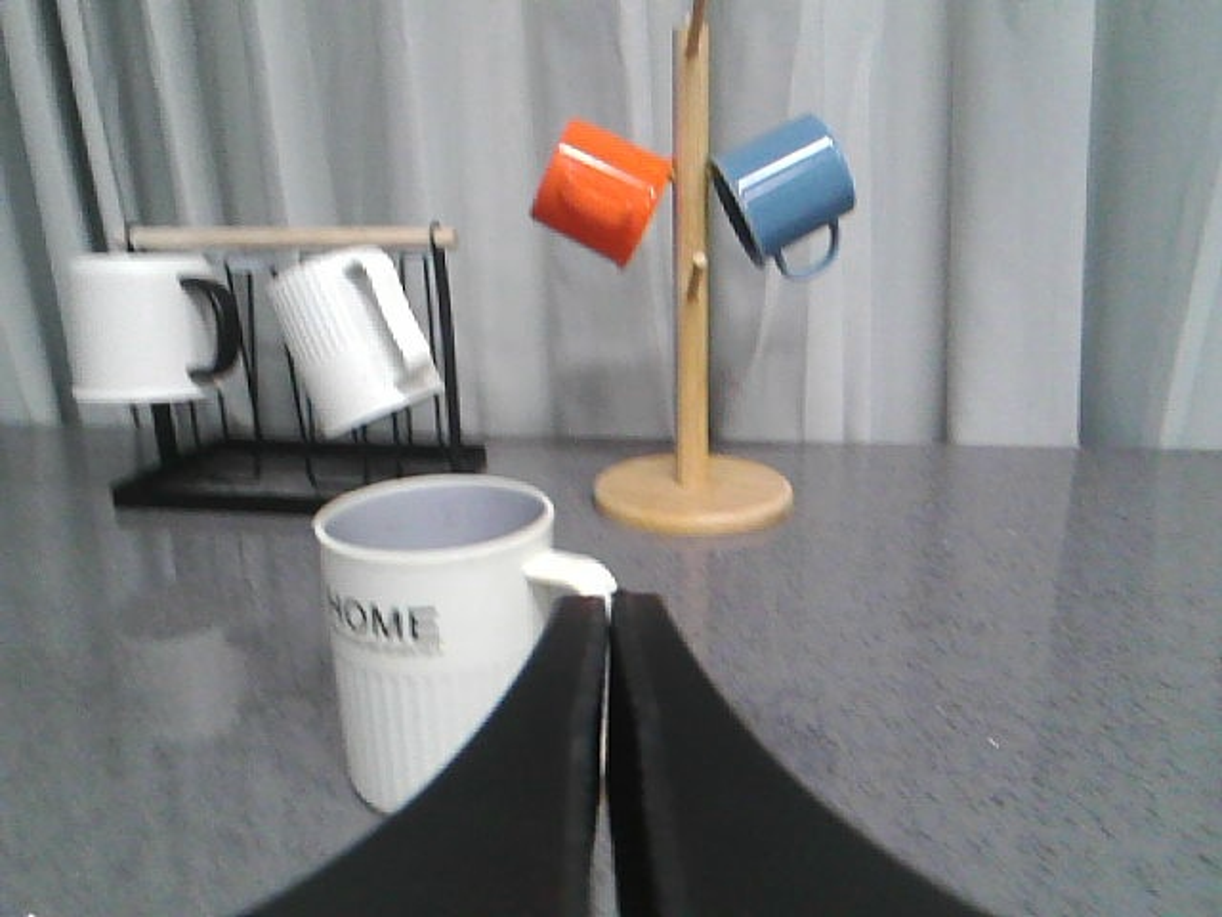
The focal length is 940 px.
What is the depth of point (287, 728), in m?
0.377
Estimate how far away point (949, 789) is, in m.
0.336
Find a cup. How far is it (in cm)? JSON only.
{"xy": [363, 358], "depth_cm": 57.6}
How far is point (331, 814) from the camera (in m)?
0.326
